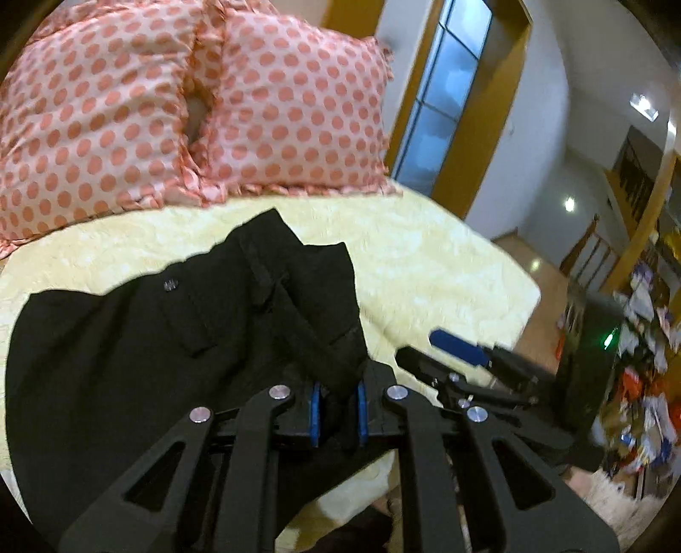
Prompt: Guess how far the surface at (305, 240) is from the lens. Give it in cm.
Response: 34.3 cm

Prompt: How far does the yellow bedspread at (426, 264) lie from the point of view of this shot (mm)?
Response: 372 mm

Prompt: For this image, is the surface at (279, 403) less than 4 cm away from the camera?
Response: no

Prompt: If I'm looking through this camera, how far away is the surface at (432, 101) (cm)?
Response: 114.5 cm

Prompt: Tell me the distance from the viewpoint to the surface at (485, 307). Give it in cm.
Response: 32.5 cm

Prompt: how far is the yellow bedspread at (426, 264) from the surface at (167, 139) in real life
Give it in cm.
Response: 46.2 cm

